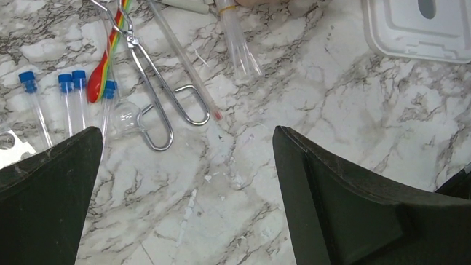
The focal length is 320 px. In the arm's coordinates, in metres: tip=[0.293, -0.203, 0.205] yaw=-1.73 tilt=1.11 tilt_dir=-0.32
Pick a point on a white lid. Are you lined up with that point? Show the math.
White lid: at (404, 35)
Spot straight below the gripper: (139, 149)
Gap right in the image ≈ 0.372 m
Gap up in the image ≈ 0.164 m
Image right, in the arm's axes = (cos(yaw), sin(yaw)) = (cos(-1.73), sin(-1.73)) = (-0.159, -0.987)
Image up, in the arm's axes = (-sin(yaw), cos(yaw)) = (0.987, -0.159)
Move = gap right * image right + gap up * image up = 0.372 * (-0.159, -0.987) + 0.164 * (0.987, -0.159) = (0.103, -0.393) m
New position = tip + move = (0.293, -0.203) + (0.103, -0.393) = (0.396, -0.596) m
Length of the move = sqrt(0.103^2 + (-0.393)^2) = 0.406 m
Lined up (within 0.02 m)? 0.406 >= 0.02, so no
